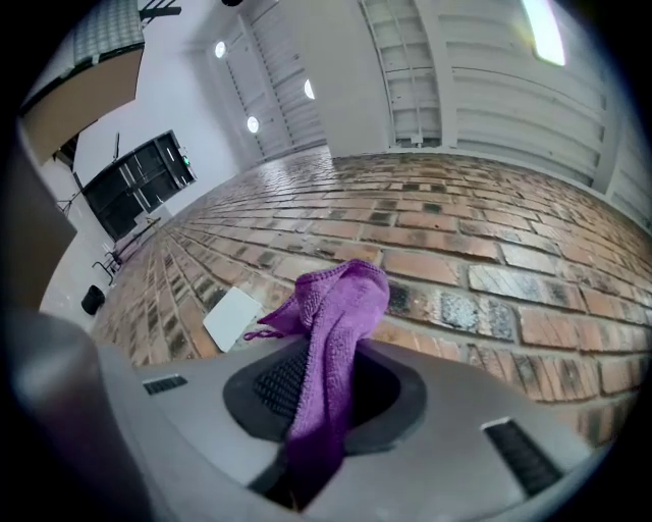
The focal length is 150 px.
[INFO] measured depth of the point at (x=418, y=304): 164 millimeters.
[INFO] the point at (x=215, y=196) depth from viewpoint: 1731 millimeters.
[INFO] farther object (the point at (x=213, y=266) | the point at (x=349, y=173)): The point at (x=349, y=173).
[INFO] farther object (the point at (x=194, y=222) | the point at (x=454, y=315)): The point at (x=194, y=222).
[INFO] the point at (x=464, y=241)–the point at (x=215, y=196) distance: 2444 millimeters.
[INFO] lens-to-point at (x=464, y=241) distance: 207 millimeters.
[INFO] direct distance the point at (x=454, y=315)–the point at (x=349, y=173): 639 millimeters.
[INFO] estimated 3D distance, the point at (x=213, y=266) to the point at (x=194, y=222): 987 millimeters.
